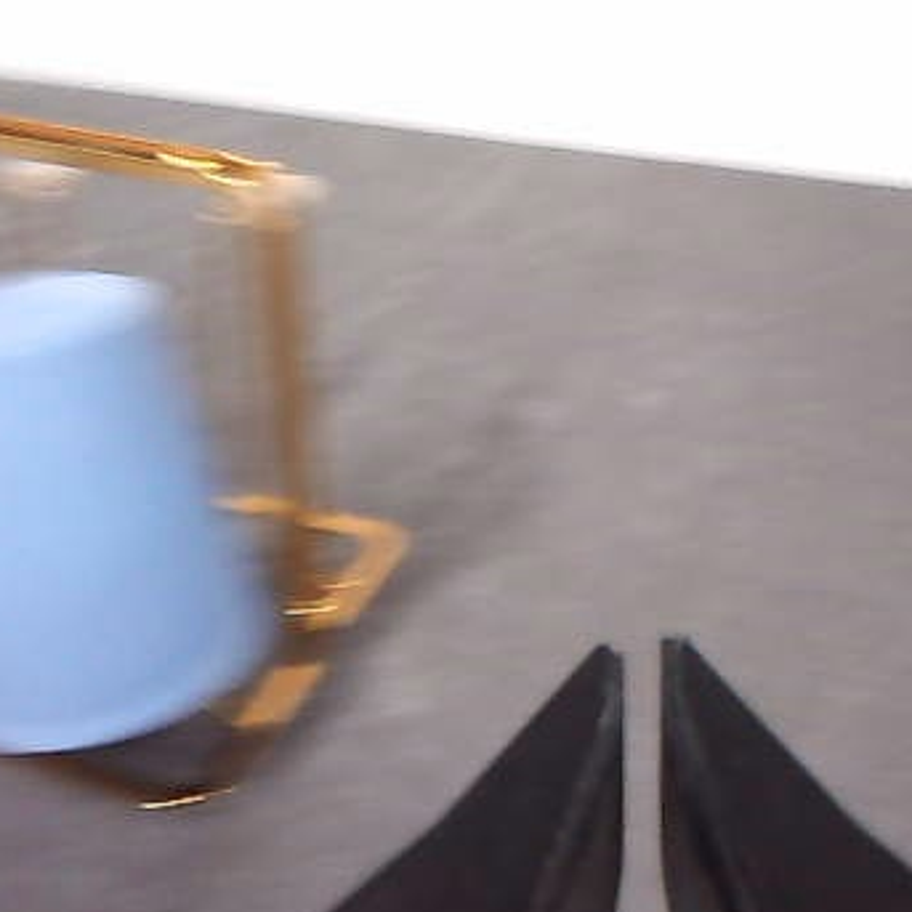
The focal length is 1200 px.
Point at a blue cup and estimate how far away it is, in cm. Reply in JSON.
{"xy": [91, 583], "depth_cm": 30.1}
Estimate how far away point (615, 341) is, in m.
0.579
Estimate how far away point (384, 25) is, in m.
0.784
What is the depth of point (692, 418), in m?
0.525
